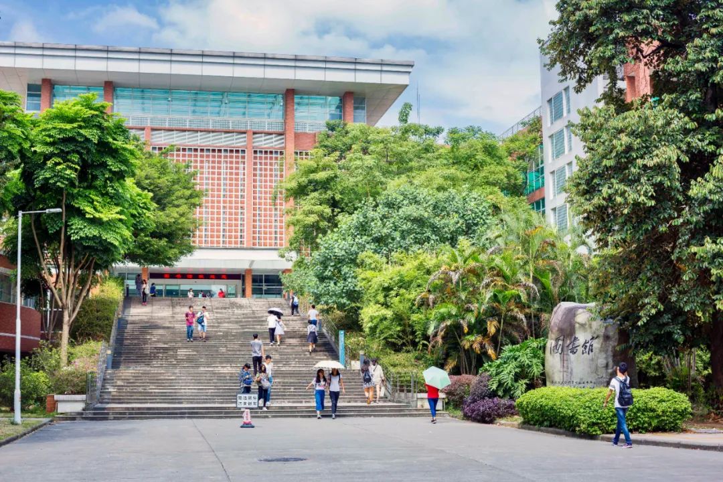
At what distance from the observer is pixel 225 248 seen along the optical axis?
5944 centimetres

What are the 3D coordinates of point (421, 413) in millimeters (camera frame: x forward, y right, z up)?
(26781, 1887, -5428)

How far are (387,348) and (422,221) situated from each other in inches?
238

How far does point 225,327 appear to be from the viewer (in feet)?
128

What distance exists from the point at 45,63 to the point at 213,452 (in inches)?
1952

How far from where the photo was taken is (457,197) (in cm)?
3659

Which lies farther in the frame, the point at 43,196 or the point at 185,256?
the point at 185,256

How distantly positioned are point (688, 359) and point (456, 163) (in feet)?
96.1

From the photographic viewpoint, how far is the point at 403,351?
32.4m

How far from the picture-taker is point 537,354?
79.7 ft

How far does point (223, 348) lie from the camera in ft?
115

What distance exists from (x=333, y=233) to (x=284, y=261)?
18.3 meters

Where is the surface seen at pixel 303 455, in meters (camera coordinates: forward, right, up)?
(13.76, -0.94, -3.47)

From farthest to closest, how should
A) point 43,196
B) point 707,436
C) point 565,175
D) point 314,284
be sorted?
point 565,175 → point 314,284 → point 43,196 → point 707,436

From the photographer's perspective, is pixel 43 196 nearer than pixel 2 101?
No

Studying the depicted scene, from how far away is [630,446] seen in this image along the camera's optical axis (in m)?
15.3

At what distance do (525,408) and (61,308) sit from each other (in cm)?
1990

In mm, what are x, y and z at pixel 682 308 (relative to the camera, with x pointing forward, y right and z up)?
(19328, 7295, -1544)

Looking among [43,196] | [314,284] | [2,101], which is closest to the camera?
[2,101]

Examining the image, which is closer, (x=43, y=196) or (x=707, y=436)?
(x=707, y=436)

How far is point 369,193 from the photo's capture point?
4281cm

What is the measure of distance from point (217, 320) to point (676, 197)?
85.1 feet

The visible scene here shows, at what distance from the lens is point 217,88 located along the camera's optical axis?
6156cm
